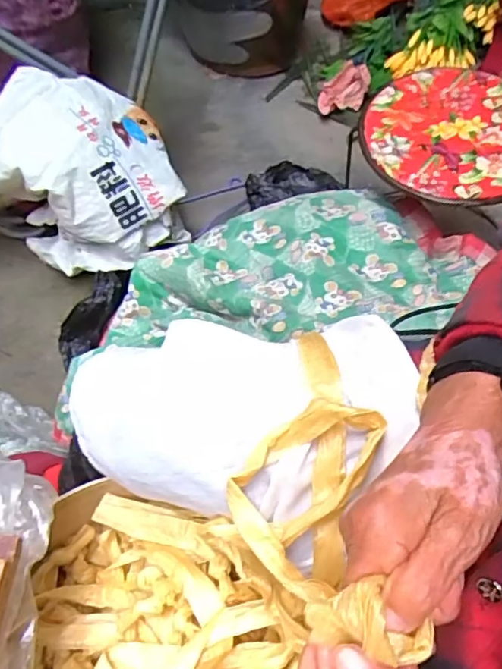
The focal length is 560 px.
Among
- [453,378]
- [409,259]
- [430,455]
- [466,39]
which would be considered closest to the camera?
[430,455]

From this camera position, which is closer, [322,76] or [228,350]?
[228,350]

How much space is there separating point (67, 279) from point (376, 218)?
0.57m

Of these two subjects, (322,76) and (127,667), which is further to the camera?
(322,76)

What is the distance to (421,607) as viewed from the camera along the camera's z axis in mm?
214

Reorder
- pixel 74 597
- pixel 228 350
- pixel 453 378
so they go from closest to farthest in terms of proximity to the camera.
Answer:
pixel 453 378, pixel 228 350, pixel 74 597

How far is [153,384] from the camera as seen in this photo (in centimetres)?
44.3

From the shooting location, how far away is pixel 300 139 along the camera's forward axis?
1293mm

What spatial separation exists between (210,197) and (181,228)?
0.19 meters

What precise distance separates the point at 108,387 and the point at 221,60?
1.17 m

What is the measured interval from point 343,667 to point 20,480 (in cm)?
28.9

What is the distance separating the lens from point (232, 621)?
1.482ft

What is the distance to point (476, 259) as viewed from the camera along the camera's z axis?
2.594ft

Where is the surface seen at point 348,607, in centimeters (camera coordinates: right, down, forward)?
(3.9, 11.0, 21.7)

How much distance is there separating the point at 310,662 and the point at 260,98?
1325mm

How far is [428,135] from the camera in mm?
846

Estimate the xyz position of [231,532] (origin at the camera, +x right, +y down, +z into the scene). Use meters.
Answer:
(-0.014, 0.146, 0.407)

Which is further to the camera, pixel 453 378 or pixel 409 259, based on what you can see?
pixel 409 259

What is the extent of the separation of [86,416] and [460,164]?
2.120 feet

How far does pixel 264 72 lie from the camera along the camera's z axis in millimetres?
1392

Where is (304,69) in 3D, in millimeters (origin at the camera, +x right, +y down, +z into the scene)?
(130, -634, 1402)

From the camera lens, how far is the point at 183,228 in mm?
1042

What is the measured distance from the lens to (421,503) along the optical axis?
22.9 cm
